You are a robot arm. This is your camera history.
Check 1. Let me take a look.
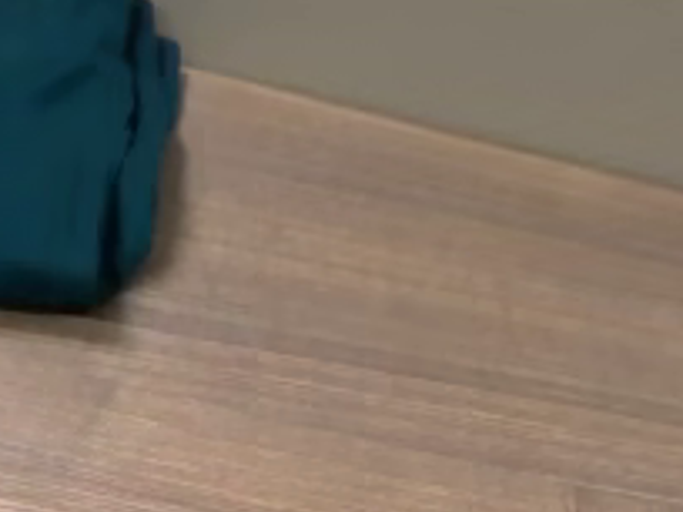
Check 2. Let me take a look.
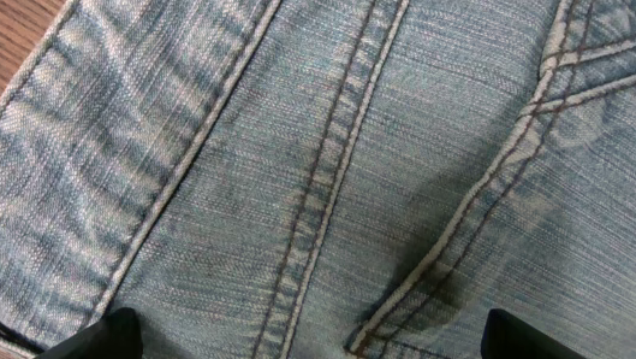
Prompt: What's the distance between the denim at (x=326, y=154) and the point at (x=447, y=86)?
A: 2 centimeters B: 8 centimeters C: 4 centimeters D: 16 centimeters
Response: C

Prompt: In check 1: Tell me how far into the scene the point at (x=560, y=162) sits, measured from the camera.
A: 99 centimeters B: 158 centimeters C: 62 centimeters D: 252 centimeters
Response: C

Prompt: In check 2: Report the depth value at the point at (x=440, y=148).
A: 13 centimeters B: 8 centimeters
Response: A

